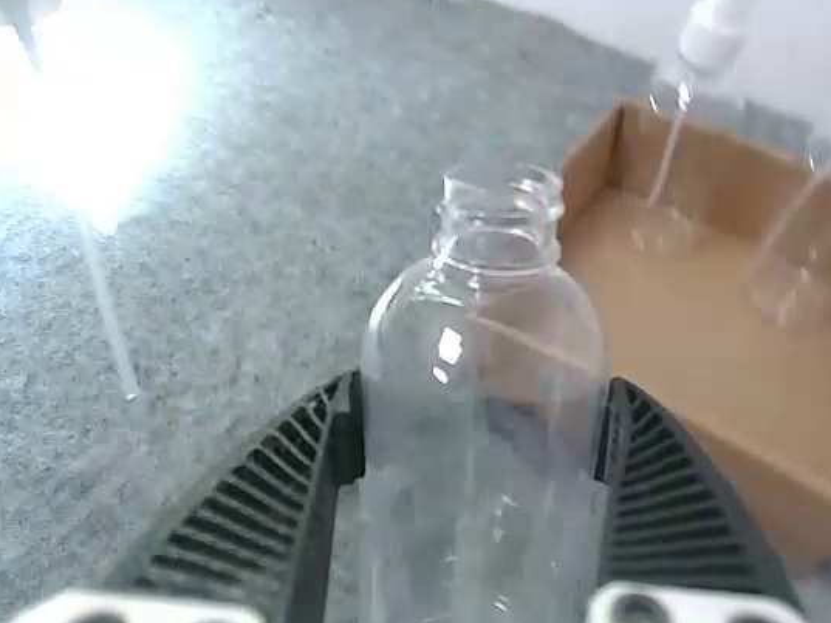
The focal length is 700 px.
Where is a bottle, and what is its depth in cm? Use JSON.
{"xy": [486, 362], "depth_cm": 11.4}
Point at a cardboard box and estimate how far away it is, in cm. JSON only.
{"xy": [799, 413], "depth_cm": 28.0}
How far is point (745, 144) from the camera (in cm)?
30.7
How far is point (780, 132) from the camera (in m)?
0.40
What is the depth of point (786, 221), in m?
0.31
